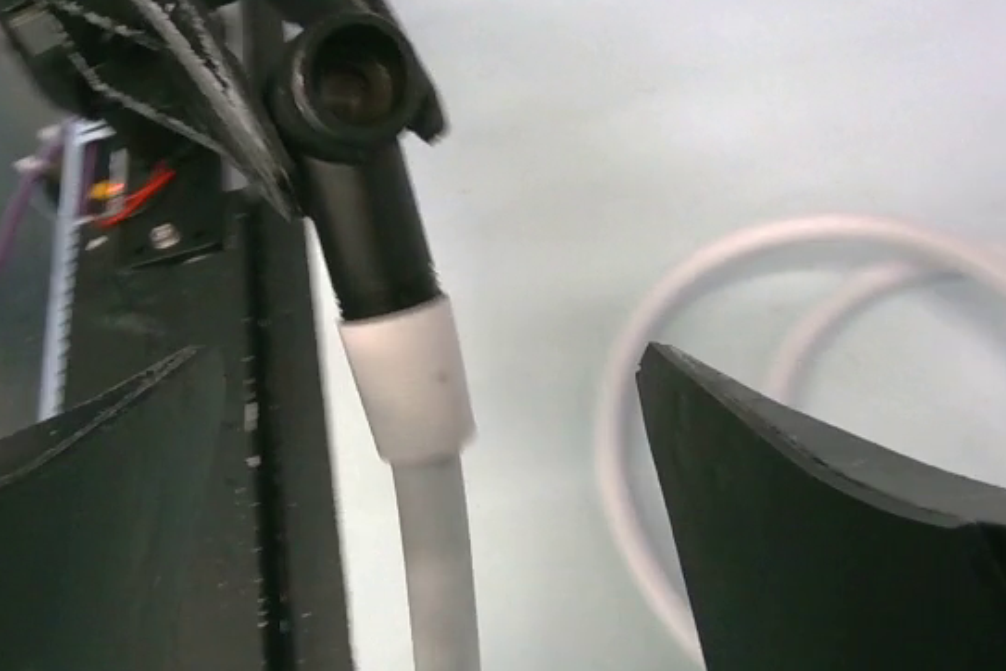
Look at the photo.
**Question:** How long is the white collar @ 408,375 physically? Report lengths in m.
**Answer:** 0.03

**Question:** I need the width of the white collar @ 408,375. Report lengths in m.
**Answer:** 0.02

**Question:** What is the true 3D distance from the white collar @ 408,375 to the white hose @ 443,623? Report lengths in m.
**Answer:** 0.05

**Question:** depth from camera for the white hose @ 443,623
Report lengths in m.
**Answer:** 0.14

